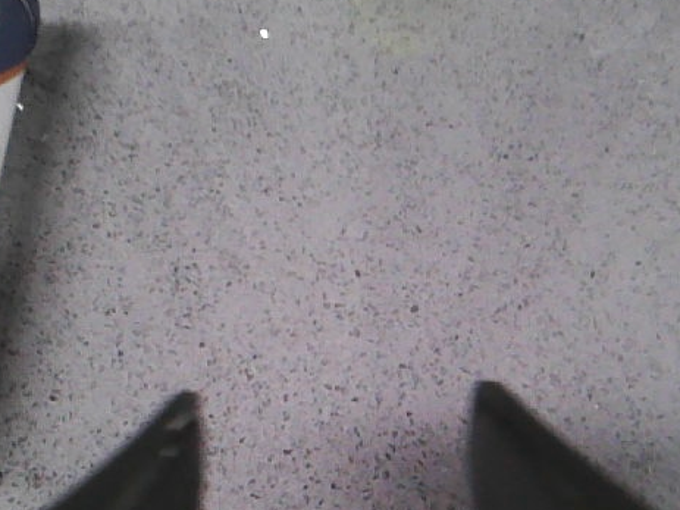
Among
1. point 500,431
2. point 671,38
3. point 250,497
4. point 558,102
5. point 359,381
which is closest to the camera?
point 500,431

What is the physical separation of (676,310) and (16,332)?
0.832 ft

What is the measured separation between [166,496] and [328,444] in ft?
0.554

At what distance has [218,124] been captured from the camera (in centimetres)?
32.9

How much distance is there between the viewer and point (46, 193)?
309 mm

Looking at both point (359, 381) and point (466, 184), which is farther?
point (466, 184)

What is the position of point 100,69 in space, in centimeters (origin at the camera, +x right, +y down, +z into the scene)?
(-11.4, -8.8, 34.5)

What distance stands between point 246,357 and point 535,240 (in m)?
0.127

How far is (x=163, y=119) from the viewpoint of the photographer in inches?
13.00

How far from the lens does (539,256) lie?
11.64 inches

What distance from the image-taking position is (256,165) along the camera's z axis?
0.317 metres

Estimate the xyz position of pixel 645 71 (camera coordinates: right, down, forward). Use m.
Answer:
(0.146, -0.088, 0.348)

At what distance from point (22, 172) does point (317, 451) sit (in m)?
0.177

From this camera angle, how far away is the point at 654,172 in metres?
0.317

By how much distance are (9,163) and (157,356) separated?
0.387 feet

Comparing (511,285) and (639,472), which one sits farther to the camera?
(511,285)

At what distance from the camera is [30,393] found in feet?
0.870

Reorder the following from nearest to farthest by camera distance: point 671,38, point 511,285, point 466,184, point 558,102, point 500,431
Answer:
1. point 500,431
2. point 511,285
3. point 466,184
4. point 558,102
5. point 671,38

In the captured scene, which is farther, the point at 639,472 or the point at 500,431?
the point at 639,472

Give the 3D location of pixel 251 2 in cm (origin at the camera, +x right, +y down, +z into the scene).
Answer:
(-4.5, -13.0, 37.0)

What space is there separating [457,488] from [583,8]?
0.829 feet

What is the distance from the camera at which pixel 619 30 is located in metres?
0.362

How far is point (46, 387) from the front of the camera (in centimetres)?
26.6
